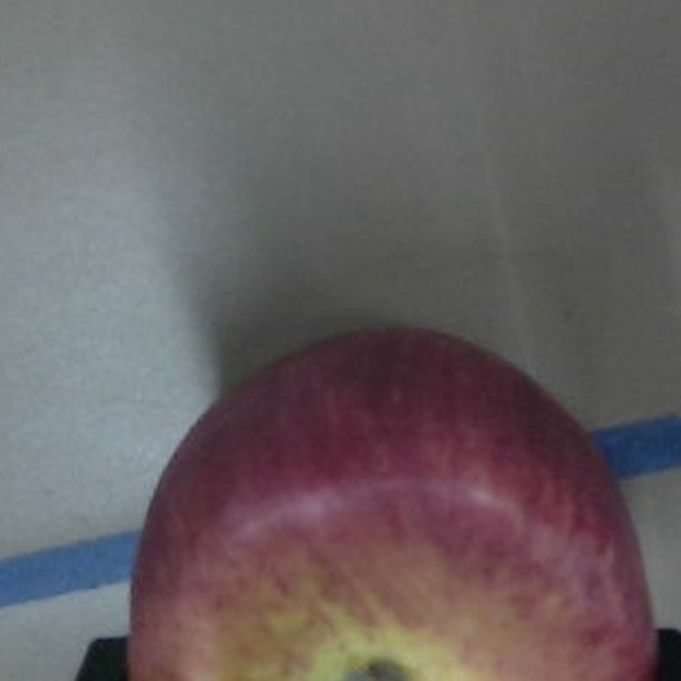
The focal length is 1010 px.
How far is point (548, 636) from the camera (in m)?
0.114
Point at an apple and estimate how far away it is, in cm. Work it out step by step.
Pixel: (393, 636)
Endpoints: (132, 581), (644, 581)
Size in pixels = 644 - 132 = 512 px
Actual size ≈ 6.2 cm
Depth = focal length · actual size / size in pixels = 1010 · 6.2 / 512 = 12.2 cm
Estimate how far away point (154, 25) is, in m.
0.161
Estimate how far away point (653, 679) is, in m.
0.131
